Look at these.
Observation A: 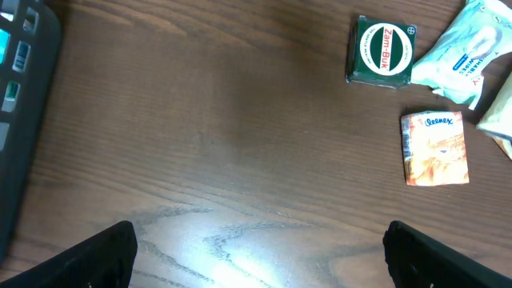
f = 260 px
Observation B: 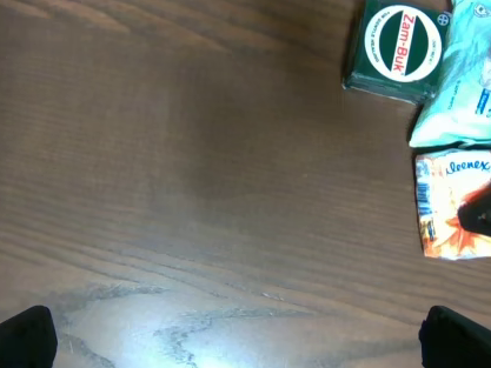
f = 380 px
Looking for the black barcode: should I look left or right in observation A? Left
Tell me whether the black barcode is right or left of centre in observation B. Right
